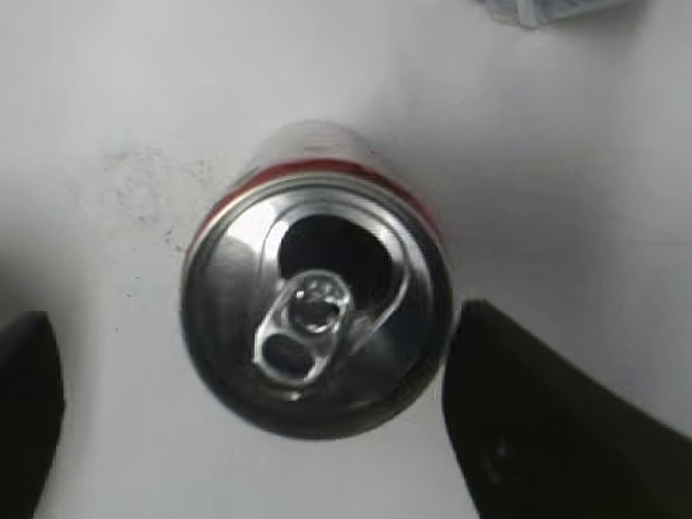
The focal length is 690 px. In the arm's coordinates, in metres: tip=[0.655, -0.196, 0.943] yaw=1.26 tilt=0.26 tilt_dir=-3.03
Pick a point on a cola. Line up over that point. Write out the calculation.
Cola: pixel (318, 314)
Going straight down, the gripper lands at: (261, 331)
Offset right in the image: about 0.010 m
Offset up in the image: about 0.003 m
Image right, in the arm's axes = (cos(yaw), sin(yaw)) = (cos(1.26), sin(1.26)) = (0.306, 0.952)
Image up, in the arm's axes = (-sin(yaw), cos(yaw)) = (-0.952, 0.306)
Move = offset right * image right + offset up * image up = 0.010 * (0.306, 0.952) + 0.003 * (-0.952, 0.306) = (0.000, 0.010) m
Target = tip + move = (0.655, -0.196) + (0.000, 0.010) = (0.655, -0.186) m
Length of the move = sqrt(0.000^2 + 0.010^2) = 0.010 m
Lined up before the move (within 0.02 m)? 0.010 < 0.02, so yes
